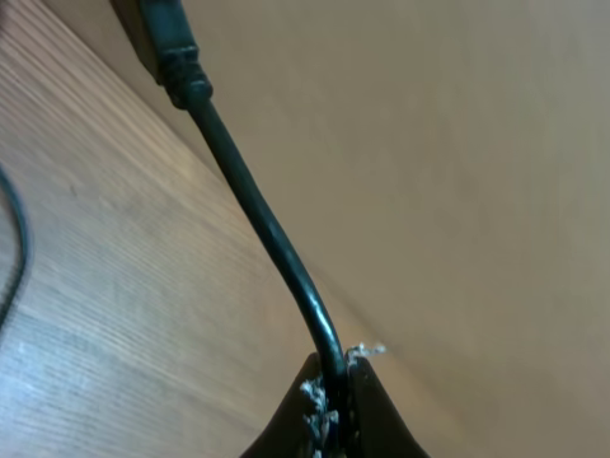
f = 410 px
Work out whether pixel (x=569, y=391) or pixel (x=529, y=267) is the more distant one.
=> Pixel (x=569, y=391)
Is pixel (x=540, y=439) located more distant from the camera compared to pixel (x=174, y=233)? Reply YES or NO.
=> YES
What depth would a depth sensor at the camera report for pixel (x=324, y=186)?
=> 14 inches
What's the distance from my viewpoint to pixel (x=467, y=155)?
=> 11 inches
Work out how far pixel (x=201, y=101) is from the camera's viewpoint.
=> 3 inches
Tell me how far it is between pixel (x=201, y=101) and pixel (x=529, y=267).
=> 14 inches
